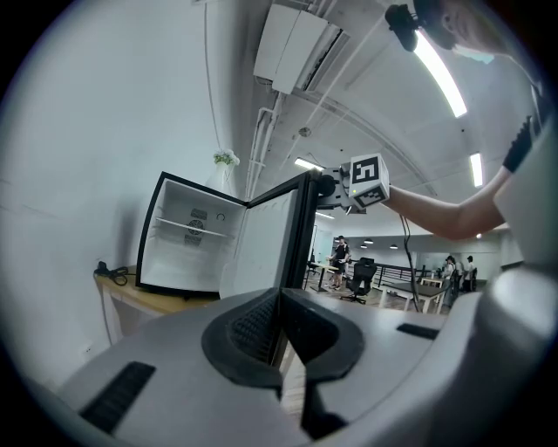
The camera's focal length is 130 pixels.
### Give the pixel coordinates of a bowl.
I can't find the bowl in this picture.

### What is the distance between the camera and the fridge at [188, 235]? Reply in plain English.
55 centimetres, roughly.

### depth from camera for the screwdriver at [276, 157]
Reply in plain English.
No screwdriver in view, so I can't say.

